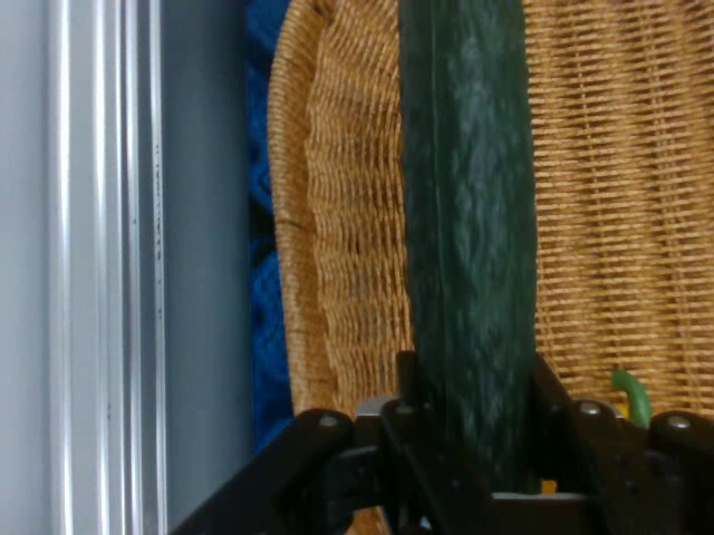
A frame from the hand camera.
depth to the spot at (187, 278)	58 cm
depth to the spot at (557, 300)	32 cm
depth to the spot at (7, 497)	43 cm
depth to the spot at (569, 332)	32 cm
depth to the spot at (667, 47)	32 cm
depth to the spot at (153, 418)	51 cm
